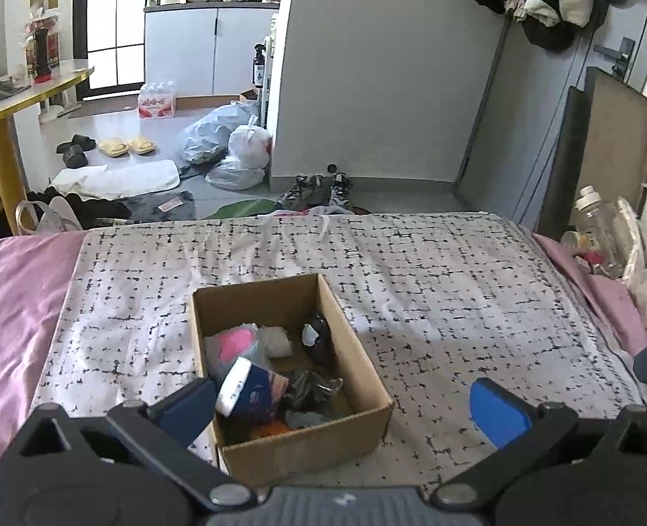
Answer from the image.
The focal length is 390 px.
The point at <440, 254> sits 26.9 inches from the camera.
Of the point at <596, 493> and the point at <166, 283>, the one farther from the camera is the point at <166, 283>.
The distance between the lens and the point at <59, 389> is 15.4 inches.
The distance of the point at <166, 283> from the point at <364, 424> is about 15.3 inches.
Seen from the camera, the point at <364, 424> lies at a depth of 12.4 inches.
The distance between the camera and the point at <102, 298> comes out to 20.6 inches.
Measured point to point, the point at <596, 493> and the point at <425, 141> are 72.0 inches apart.
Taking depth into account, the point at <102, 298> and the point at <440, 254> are 22.7 inches apart.
